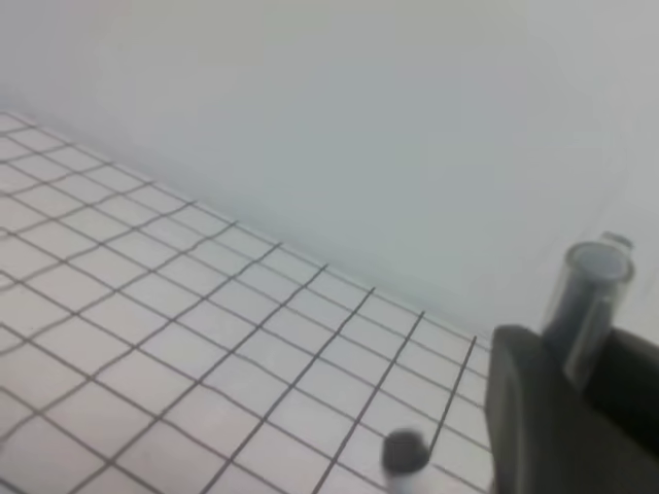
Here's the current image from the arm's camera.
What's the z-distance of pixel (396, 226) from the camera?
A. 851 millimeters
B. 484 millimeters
B. 484 millimeters
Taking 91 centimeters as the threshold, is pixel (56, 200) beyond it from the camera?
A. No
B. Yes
A. No
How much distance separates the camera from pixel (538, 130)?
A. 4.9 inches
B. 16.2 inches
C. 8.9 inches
B. 16.2 inches
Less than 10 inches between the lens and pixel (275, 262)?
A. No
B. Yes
A. No
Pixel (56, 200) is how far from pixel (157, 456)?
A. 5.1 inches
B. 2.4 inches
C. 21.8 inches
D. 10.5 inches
D. 10.5 inches
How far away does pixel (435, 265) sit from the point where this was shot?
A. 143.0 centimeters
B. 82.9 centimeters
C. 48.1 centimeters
C. 48.1 centimeters
